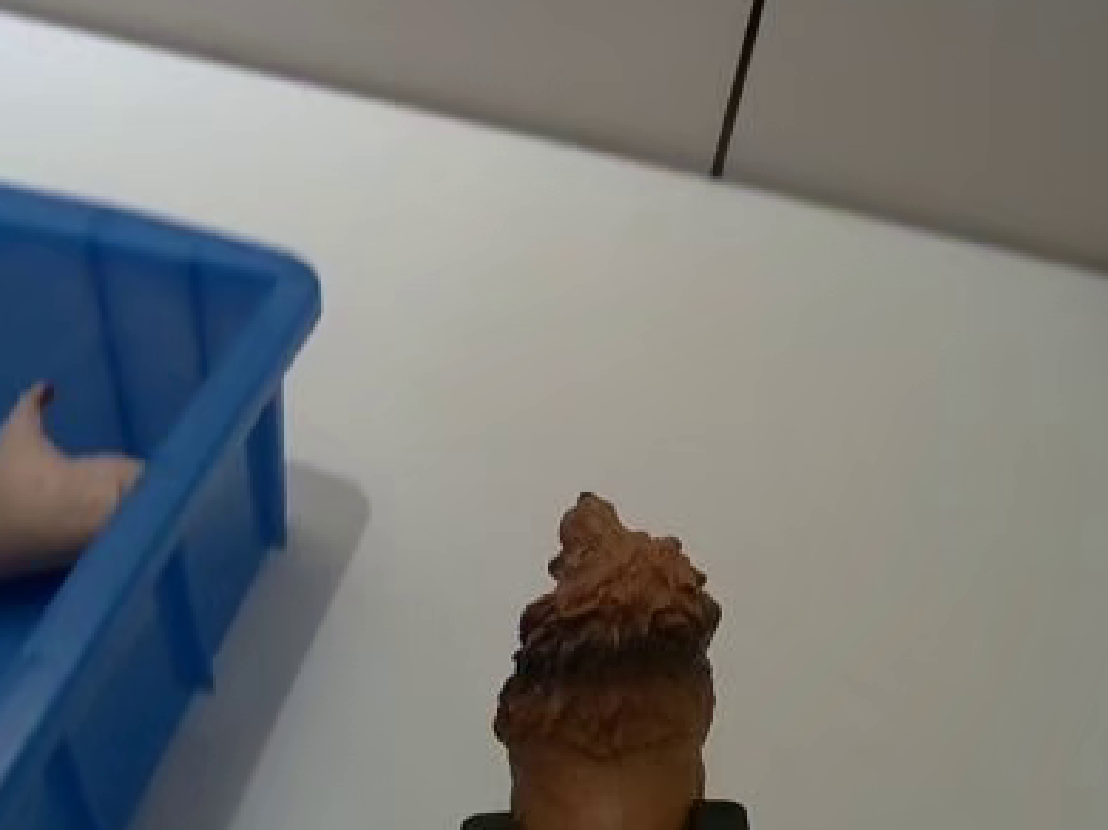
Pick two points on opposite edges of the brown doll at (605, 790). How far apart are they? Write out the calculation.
Real size ≈ 2.8 cm
Opposite edges: (512, 781), (698, 799)
Size in the image = sqrt((698 - 512)^2 + (799 - 781)^2) = 187 px
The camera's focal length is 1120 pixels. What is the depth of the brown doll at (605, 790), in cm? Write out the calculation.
Distance = focal length * real size / size in the image = 1120 * 2.8 / 187 = 16.8 cm
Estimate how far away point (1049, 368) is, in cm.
39.7
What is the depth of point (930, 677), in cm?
28.9
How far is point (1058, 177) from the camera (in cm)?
43.9
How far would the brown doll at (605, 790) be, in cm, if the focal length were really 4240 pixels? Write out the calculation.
Distance = focal length * real size / size in the image = 4240 * 2.8 / 187 = 63.5 cm
